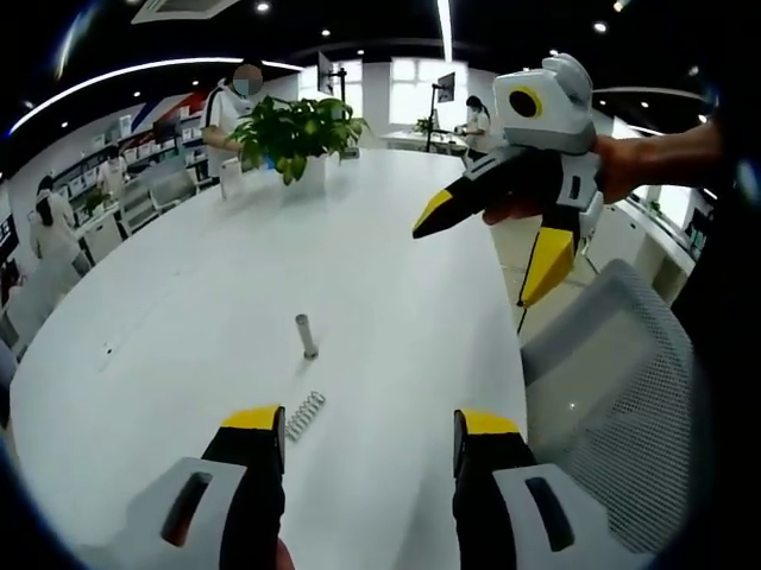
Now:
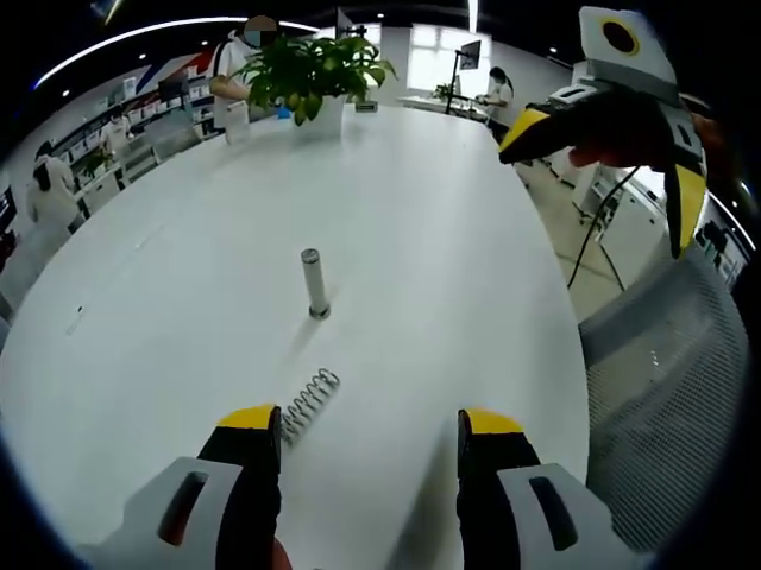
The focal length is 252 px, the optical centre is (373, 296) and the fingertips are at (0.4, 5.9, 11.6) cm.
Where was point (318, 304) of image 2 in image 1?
[309, 349]
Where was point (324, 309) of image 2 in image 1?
[313, 352]
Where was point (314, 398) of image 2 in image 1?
[306, 414]
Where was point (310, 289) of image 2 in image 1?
[303, 340]
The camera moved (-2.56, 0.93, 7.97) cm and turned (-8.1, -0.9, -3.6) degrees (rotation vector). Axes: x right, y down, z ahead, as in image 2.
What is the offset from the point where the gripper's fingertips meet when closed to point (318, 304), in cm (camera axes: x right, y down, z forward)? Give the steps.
In image 1: (309, 349)
Lens distortion: small
With the camera's turn undone = (309, 349) rotated by (8.1, 0.9, 3.6) degrees = (312, 309)
Parallax in x = 312 − 318 = -6 px, too small to triangulate
Estimated depth ≈ 18.1 cm
Right of the camera ≈ -4.1 cm
Down from the camera ≈ 0.6 cm
From the fingertips = (right, down, depth) − fingertips = (-4.1, 0.6, 18.1) − (0.4, 5.9, 11.6) = (-4.5, -5.3, 6.5) cm
Between the fingers? no
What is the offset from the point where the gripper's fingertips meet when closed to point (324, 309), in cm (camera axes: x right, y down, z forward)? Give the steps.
In image 1: (313, 352)
Lens distortion: small
With the camera's turn undone = (313, 352) rotated by (8.1, 0.9, 3.6) degrees = (316, 312)
Parallax in x = 316 − 324 = -8 px, too small to triangulate
Estimated depth ≈ 18.8 cm
Right of the camera = (x − centre x) × depth / focal length = (324 − 373) × 18.8 / 252 = -3.7 cm
Down from the camera = (y − centre y) × depth / focal length = (309 − 296) × 18.8 / 252 = 1.0 cm
From the fingertips = (right, down, depth) − fingertips = (-3.7, 1.0, 18.8) − (0.4, 5.9, 11.6) = (-4.1, -4.9, 7.2) cm
Between the fingers? no
